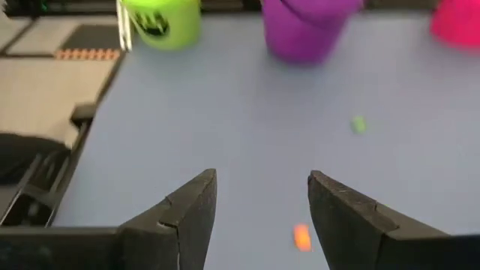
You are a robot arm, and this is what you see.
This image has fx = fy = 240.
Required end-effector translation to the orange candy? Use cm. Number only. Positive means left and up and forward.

-4.8, -11.5, +9.5

